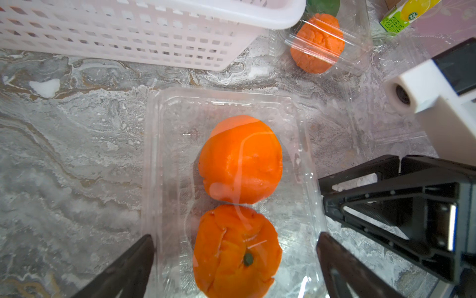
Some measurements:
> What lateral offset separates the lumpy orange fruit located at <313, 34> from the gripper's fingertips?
9.8 centimeters right, approximately.
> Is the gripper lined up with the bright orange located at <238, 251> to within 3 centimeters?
yes
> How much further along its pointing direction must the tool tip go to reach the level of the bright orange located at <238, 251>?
Roughly 0.6 centimeters ahead of the tips.
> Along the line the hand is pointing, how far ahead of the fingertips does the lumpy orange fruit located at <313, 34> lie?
18.6 centimeters in the pointing direction.
